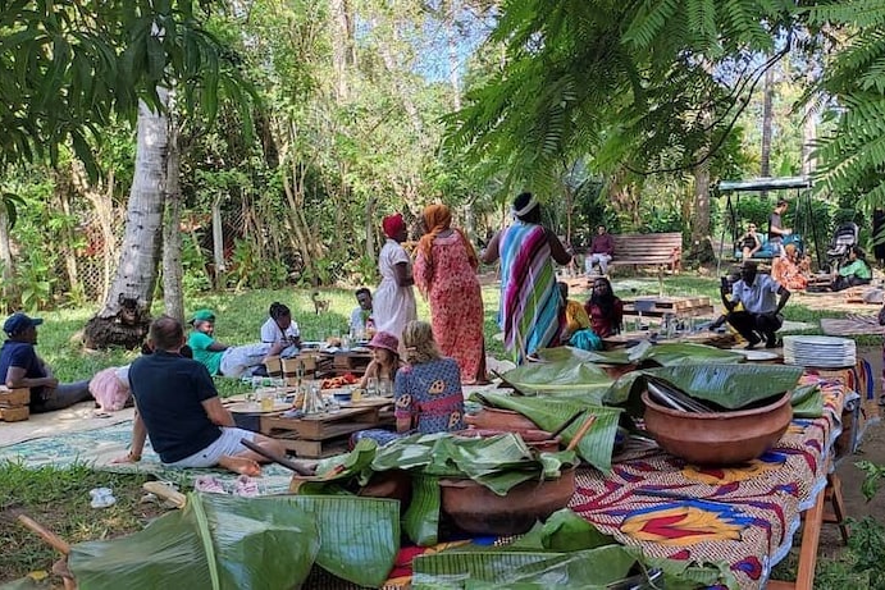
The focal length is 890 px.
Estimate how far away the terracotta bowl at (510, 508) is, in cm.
168.8
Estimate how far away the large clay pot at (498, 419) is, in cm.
231.8
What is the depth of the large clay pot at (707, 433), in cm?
212.1
